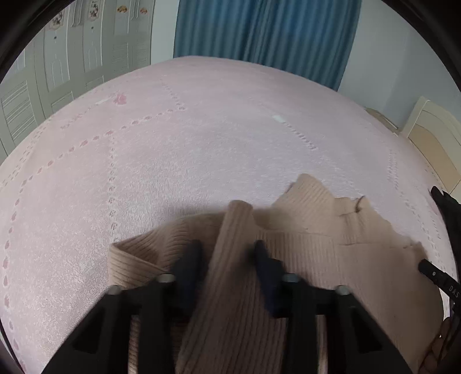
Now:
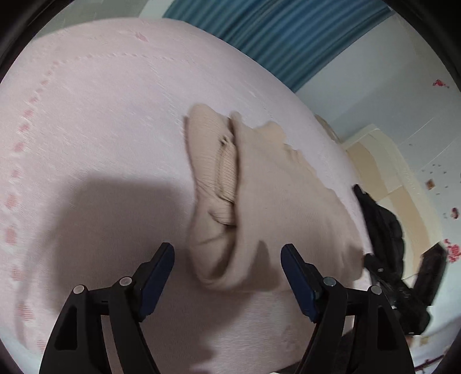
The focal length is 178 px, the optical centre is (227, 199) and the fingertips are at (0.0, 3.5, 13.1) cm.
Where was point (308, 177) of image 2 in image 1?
[376, 247]
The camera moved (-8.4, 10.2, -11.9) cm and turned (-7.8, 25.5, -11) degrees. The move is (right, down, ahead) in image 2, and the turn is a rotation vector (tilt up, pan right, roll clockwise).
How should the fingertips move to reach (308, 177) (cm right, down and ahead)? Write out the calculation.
Same point in image 1: (376, 247)
Lens distortion: too large to triangulate
Depth by eye ~ 32.9 cm
Right of the camera ~ 16.2 cm
Down from the camera ~ -4.5 cm
From the fingertips = (right, down, depth) - fingertips = (16.2, -4.5, 32.9) - (0.0, 3.5, 13.1) = (16.2, -8.0, 19.8) cm
Between the fingers? no
